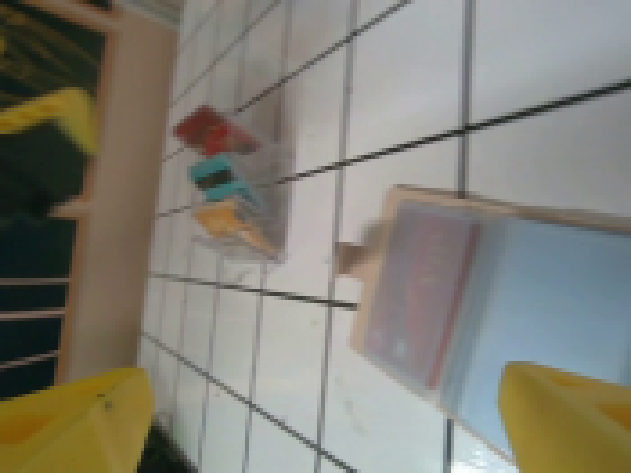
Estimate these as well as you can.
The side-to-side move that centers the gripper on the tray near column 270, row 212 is 4.1 centimeters to the left.
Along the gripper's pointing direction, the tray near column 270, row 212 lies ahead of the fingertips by 24.1 centimeters.
